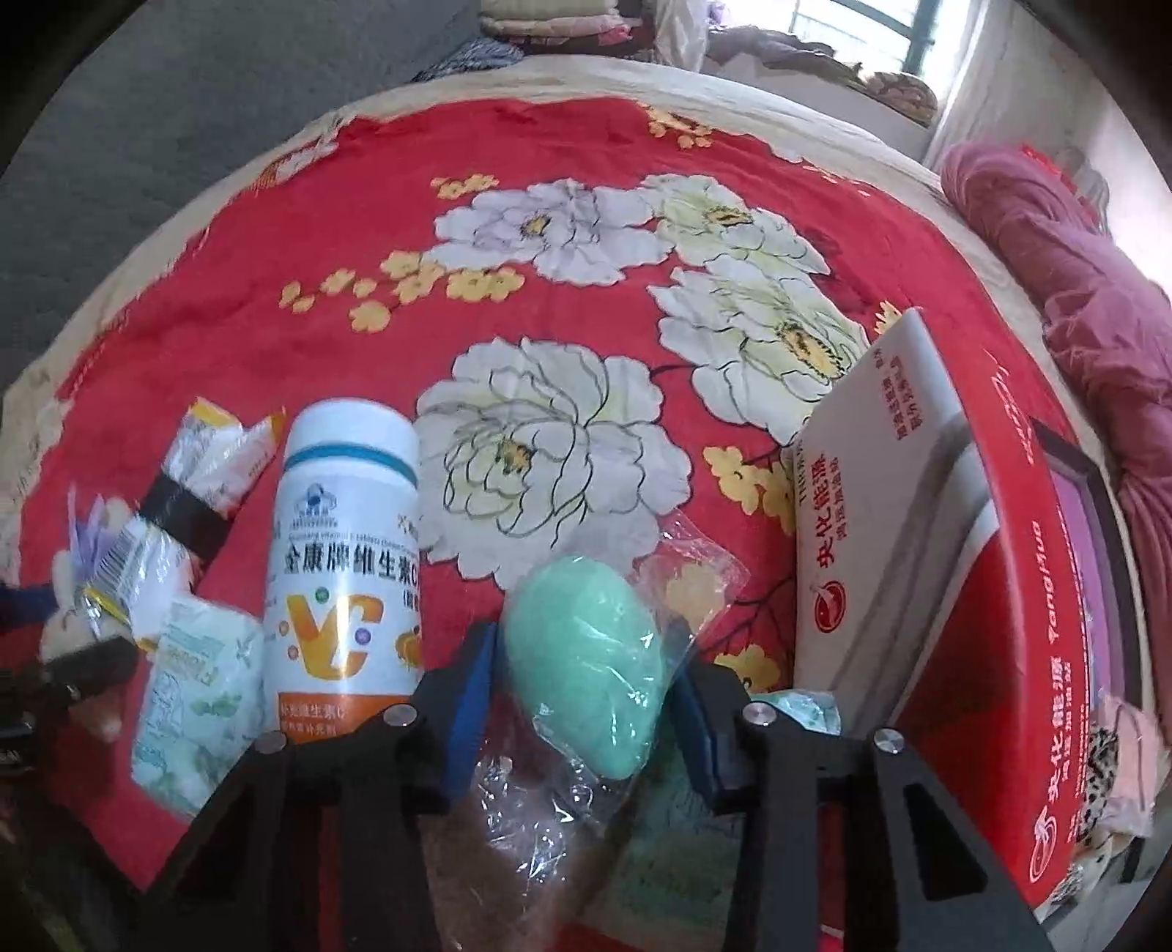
Depth reading at the vitamin bottle at pixel [343, 550]?
Options: 105mm | 159mm
Answer: 105mm
Confirm or deny: the green sponge at pixel [586, 659] is wider than 20mm.
Options: No | Yes
Answer: Yes
How far apart are the green sponge at pixel [586, 659] and the vitamin bottle at pixel [343, 550] in real space, point to point?
Options: 67mm | 34mm
Answer: 67mm
